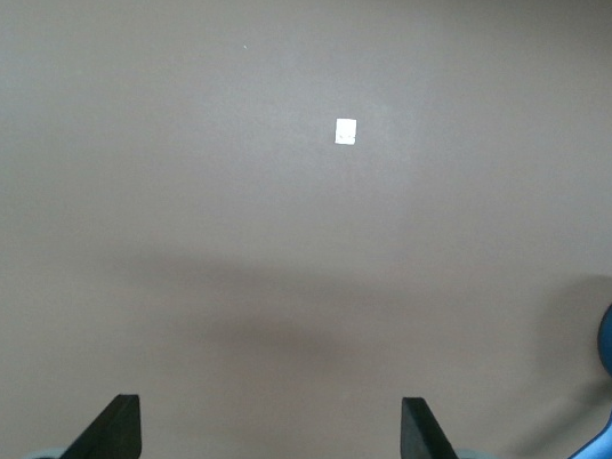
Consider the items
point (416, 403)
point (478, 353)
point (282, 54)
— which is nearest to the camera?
point (416, 403)

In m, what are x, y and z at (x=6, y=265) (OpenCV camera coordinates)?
(-0.390, 0.047, 0.566)

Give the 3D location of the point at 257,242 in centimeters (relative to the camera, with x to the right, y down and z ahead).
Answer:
(-6.2, 1.7, 56.6)

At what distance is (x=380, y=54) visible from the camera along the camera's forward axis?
1.792ft

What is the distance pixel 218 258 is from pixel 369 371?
24.8 cm

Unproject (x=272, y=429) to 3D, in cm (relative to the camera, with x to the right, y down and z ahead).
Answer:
(-4.6, 27.1, 59.0)

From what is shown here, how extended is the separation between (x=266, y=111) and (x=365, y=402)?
0.401m

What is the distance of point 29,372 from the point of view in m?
0.580

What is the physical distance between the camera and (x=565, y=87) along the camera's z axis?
55.2 centimetres

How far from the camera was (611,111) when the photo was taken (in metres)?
0.555

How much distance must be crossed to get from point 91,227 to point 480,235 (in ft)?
1.634

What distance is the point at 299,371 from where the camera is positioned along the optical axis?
0.582 metres

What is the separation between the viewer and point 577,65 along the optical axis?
0.549m

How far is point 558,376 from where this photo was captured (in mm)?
587

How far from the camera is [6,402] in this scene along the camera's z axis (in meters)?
0.583

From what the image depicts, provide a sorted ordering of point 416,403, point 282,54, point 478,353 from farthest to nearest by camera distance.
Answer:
point 478,353, point 282,54, point 416,403

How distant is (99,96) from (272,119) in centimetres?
21.6

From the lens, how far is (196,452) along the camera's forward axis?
0.592m

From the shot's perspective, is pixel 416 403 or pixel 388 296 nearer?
pixel 416 403

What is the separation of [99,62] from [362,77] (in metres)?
0.325

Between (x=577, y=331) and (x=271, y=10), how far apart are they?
0.568m

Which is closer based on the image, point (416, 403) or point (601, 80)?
point (416, 403)
